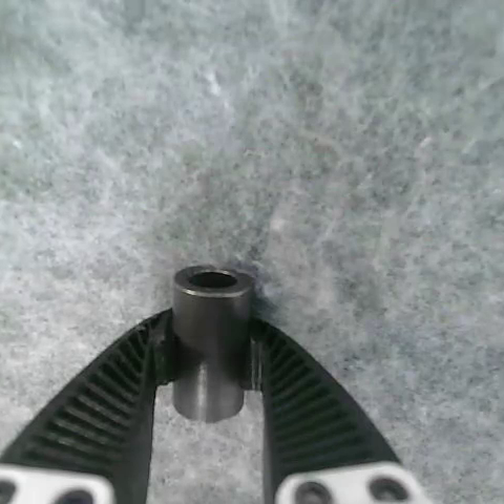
**Question:** Estimate the dark metal sleeve located at (x=211, y=298)'s real width, not how big it looks in the image. Answer in a sentence.
**Answer:** In reality, the dark metal sleeve located at (x=211, y=298) is 1.7 cm wide.

**Question:** What's the z-distance of the dark metal sleeve located at (x=211, y=298) from the camera? Answer in a sentence.
**Answer:** The dark metal sleeve located at (x=211, y=298) appears at a camera distance of 10.5 cm.

**Question:** Can u tell how long the dark metal sleeve located at (x=211, y=298) is
Answer in a sentence.
**Answer:** The real-world length of the dark metal sleeve located at (x=211, y=298) comes to approximately 3.7 cm.

